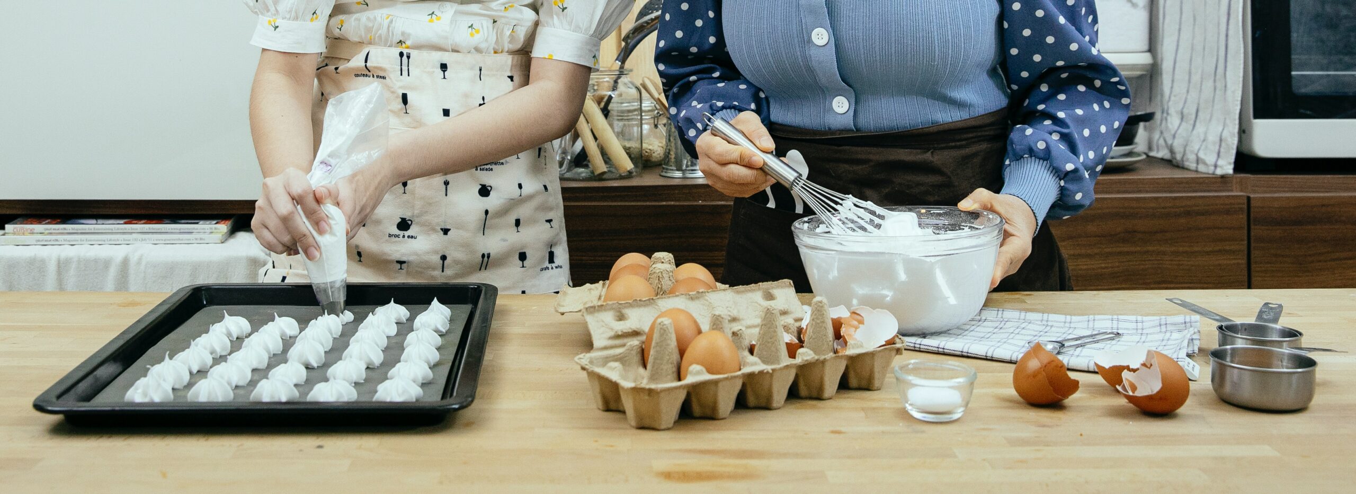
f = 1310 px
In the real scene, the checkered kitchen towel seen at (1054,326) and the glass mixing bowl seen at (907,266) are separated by 19 cm, point to point.
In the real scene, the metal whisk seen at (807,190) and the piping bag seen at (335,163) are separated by 50 cm, point to point.
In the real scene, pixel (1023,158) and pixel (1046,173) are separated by 3 cm, point to point.
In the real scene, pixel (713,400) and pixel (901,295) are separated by 28 cm, point to point.
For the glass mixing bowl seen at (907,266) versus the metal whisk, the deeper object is the metal whisk.
